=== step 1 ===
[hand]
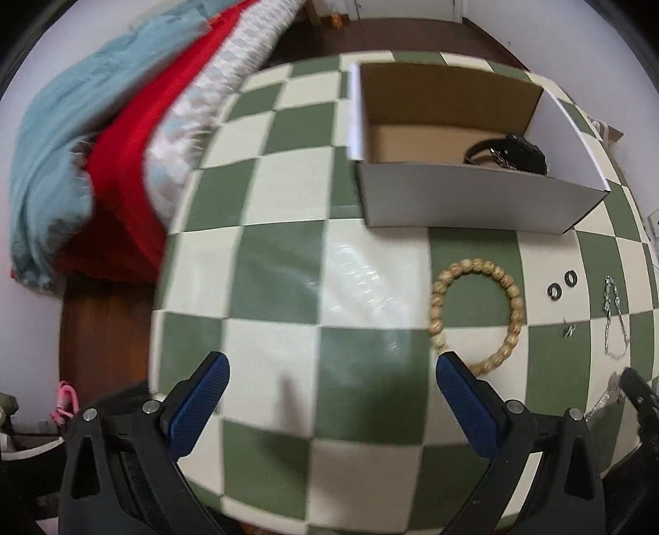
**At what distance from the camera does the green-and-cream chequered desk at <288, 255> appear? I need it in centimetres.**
About 18.2 centimeters from the camera.

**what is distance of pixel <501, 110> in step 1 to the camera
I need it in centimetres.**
15.2 centimeters.

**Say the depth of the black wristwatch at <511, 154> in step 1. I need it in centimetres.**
About 15.2 centimeters from the camera.

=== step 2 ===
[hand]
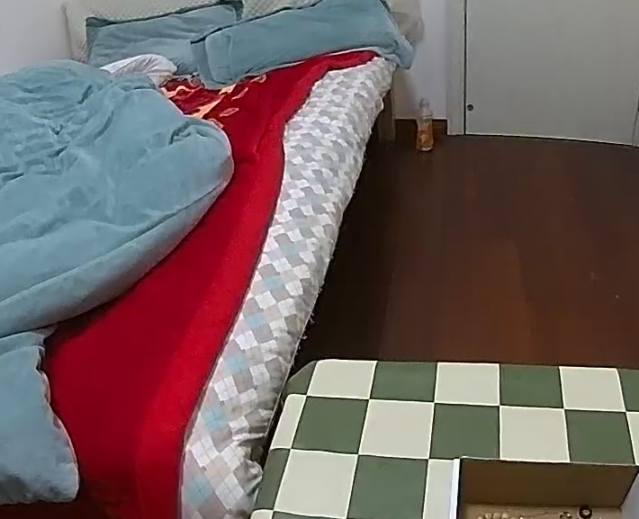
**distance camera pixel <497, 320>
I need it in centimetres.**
It's 133.2 centimeters away.

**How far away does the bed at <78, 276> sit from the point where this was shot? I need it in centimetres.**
Approximately 70.5 centimeters.

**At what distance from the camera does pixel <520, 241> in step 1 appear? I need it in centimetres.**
The depth is 14.9 centimeters.

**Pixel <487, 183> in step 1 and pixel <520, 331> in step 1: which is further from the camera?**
That would be pixel <520, 331> in step 1.

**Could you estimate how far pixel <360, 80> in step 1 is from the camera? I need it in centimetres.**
Close to 14.1 centimeters.

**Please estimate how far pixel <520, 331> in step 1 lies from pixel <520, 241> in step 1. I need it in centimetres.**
They're about 6.6 centimeters apart.

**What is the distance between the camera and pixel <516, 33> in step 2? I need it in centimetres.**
205.7 centimeters from the camera.

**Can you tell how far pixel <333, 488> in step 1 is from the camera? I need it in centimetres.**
13.0 centimeters.

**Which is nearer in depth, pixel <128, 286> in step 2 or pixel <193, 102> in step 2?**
Pixel <128, 286> in step 2 is closer to the camera.

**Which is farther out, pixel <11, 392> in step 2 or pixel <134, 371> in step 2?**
The farther one is pixel <134, 371> in step 2.

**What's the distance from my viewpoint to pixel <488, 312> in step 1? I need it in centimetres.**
I'd estimate 14.3 centimeters.

